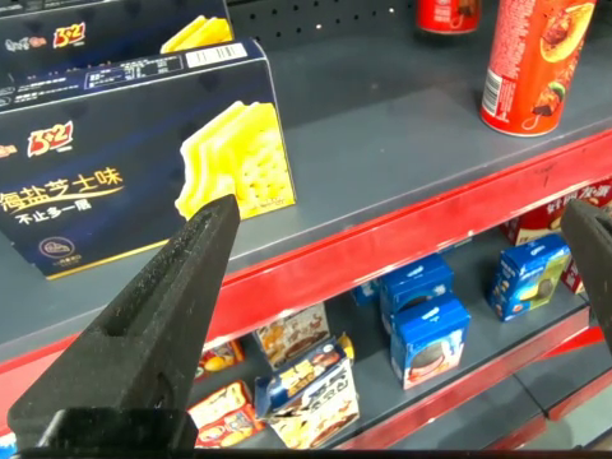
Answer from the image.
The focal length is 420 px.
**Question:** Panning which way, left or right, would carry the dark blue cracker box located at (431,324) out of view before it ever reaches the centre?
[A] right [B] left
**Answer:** B

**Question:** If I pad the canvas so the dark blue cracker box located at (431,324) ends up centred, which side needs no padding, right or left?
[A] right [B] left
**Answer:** B

